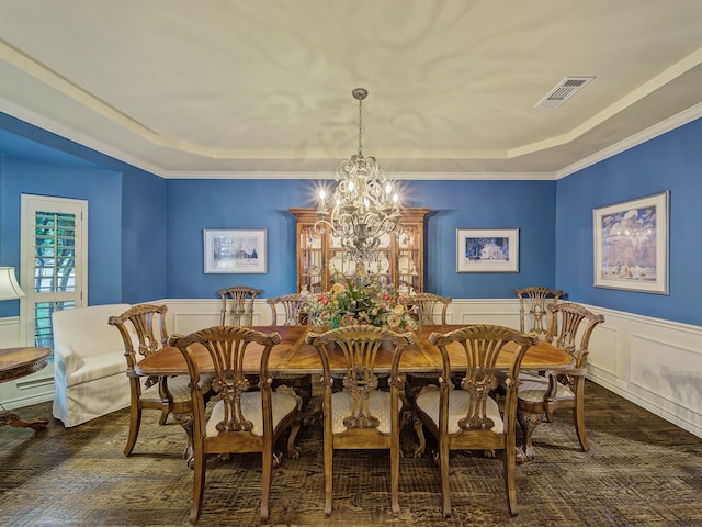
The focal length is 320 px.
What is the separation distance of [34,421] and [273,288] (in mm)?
2570

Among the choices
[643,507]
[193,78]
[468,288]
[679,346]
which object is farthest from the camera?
[468,288]

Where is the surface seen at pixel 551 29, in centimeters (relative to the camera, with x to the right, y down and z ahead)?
(117, -137, 187)

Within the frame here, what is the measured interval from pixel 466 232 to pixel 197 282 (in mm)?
3796

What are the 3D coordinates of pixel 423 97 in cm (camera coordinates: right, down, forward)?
(59, -135, 261)

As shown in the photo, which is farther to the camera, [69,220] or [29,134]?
[69,220]

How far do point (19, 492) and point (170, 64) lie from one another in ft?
9.58

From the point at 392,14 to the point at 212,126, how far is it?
2.16 meters

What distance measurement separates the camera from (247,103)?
2732 mm

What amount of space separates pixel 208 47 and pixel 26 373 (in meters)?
2.71

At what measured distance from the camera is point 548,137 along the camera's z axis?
3.51 m

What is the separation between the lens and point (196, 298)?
4.46m

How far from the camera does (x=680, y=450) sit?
2.41 meters

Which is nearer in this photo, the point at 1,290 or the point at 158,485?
the point at 158,485

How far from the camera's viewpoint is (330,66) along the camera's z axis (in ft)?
7.23

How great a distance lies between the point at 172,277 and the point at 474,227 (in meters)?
4.25

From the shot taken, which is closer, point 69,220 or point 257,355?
point 257,355

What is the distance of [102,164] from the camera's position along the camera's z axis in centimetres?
349

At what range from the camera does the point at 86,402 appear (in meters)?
2.83

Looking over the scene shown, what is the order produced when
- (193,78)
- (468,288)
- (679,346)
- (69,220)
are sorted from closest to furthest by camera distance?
(193,78) → (679,346) → (69,220) → (468,288)

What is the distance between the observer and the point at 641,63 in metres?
2.16

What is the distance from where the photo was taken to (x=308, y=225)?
13.8 feet

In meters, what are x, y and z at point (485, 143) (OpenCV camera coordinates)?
(1.52, -1.36, 3.63)
